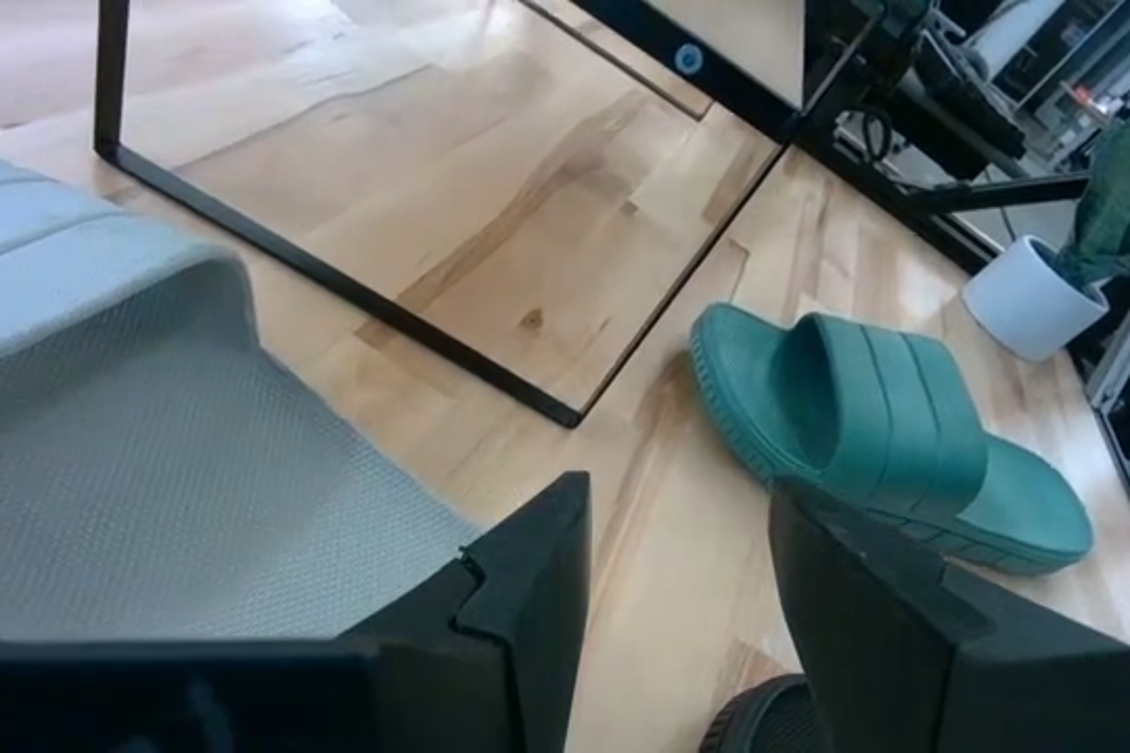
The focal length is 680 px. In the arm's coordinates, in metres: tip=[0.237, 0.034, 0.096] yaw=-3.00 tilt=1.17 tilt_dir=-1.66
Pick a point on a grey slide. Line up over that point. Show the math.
Grey slide: pixel (176, 509)
Going straight down, the gripper lands at: (479, 691)
Error right in the image: about -0.082 m
Error up in the image: about 0.028 m
Image right, in the arm's axes = (cos(yaw), sin(yaw)) = (cos(-3.00), sin(-3.00)) = (-0.990, -0.141)
Image up, in the arm's axes = (-sin(yaw), cos(yaw)) = (0.141, -0.990)
Move = error right * image right + error up * image up = -0.082 * (-0.990, -0.141) + 0.028 * (0.141, -0.990) = (0.085, -0.016) m
New position = tip + move = (0.237, 0.034) + (0.085, -0.016) = (0.322, 0.018) m
Distance to move = sqrt(0.085^2 + (-0.016)^2) = 0.086 m
Lined up before moving (within 0.02 m)? 0.086 >= 0.02, so no
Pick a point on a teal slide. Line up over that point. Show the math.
Teal slide: pixel (835, 396)
Going straight down, the gripper lands at: (479, 691)
Error right in the image: about 0.128 m
Error up in the image: about 0.133 m
Image right, in the arm's axes = (cos(yaw), sin(yaw)) = (cos(-3.00), sin(-3.00)) = (-0.990, -0.141)
Image up, in the arm's axes = (-sin(yaw), cos(yaw)) = (0.141, -0.990)
Move = error right * image right + error up * image up = 0.128 * (-0.990, -0.141) + 0.133 * (0.141, -0.990) = (-0.108, -0.150) m
New position = tip + move = (0.237, 0.034) + (-0.108, -0.150) = (0.129, -0.116) m
Distance to move = sqrt((-0.108)^2 + (-0.150)^2) = 0.185 m
Lined up before moving (within 0.02 m)? 0.185 >= 0.02, so no
